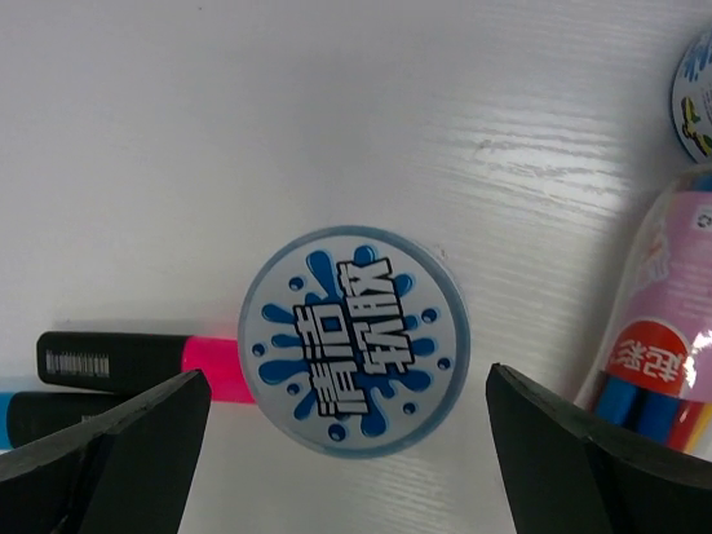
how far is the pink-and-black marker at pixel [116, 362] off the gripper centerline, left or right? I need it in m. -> left 0.096 m
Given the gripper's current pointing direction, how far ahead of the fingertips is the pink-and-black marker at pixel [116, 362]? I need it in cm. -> 3.8 cm
